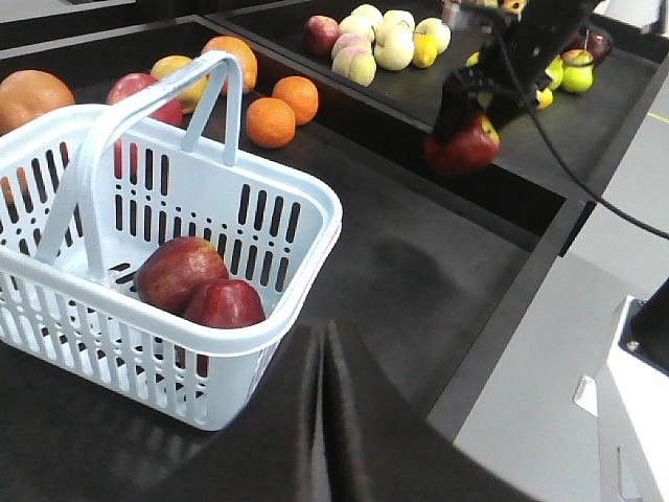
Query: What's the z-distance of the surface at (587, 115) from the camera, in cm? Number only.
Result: 108.2
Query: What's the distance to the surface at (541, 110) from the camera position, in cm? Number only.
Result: 106.2
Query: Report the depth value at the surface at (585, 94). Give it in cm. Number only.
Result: 117.5
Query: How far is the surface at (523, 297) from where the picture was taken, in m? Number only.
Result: 0.506
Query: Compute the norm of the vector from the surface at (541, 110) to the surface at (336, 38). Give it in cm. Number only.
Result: 44.4
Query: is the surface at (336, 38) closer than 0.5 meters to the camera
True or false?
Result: False
